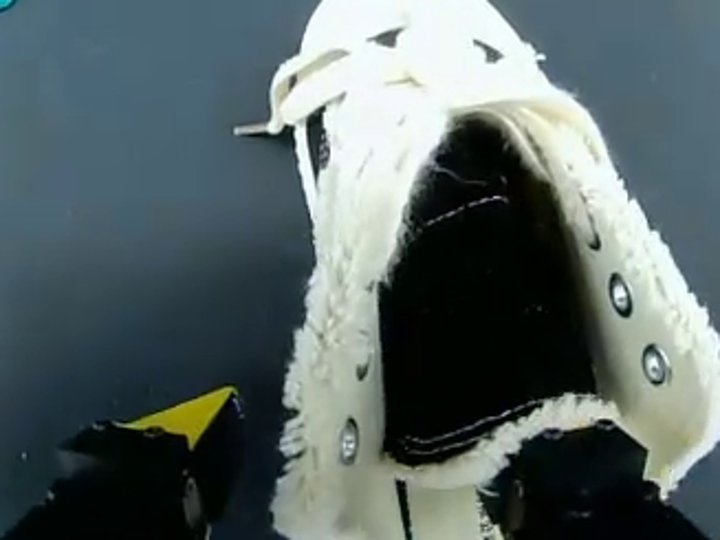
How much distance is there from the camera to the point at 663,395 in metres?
0.074

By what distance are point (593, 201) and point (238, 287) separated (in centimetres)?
13.2

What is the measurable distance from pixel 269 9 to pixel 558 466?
8.44 inches

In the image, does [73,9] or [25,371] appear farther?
[73,9]

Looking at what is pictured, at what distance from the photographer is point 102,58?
19.5cm

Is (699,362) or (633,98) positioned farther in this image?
(633,98)

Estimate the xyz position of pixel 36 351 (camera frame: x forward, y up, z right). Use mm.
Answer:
(175, -41, -148)

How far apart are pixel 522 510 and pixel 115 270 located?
17.6 centimetres

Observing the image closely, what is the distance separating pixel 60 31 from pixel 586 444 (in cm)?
29.7

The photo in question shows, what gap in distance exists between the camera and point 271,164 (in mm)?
182

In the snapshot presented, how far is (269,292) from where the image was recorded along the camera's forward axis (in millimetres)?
175

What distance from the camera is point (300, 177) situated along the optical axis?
0.587 feet

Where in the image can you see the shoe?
[496, 199]

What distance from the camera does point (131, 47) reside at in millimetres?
195

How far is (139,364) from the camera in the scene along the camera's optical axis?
0.173m

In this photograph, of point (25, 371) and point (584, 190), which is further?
point (25, 371)

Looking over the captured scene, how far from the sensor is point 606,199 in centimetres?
8.3

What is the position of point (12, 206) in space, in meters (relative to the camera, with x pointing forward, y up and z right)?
(0.186, 0.028, -0.176)
